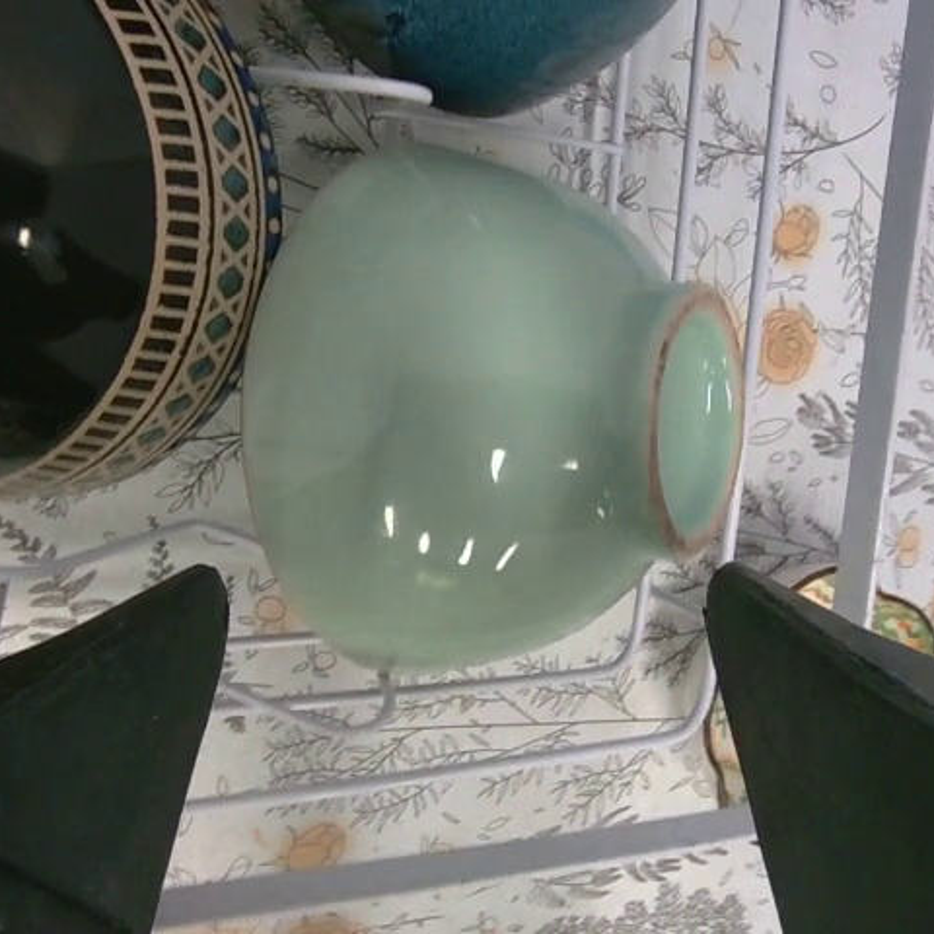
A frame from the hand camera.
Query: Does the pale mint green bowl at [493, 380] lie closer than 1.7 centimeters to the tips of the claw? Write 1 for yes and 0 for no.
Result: 0
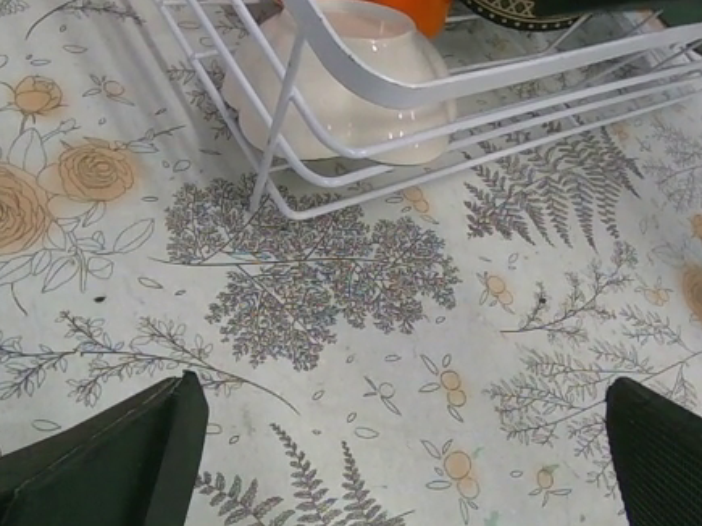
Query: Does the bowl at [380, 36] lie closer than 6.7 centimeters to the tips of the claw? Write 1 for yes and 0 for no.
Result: 0
